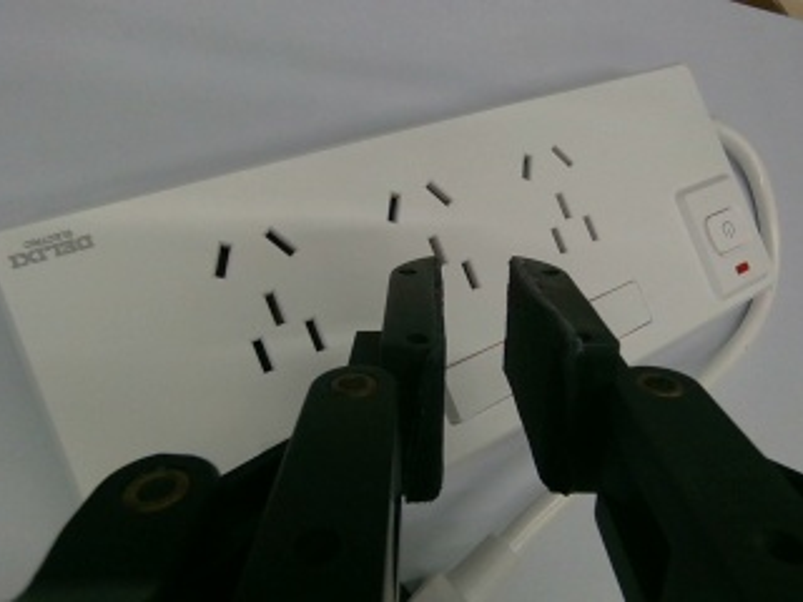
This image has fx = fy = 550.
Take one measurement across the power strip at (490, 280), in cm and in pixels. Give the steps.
Physical size ≈ 20.4 cm
Endpoints: (42, 393), (748, 216)
Apparent size = √((748 − 42)² + (393 − 216)²) = 728 px
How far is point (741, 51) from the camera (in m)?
0.24
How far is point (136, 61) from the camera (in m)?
0.15
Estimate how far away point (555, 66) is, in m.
0.20
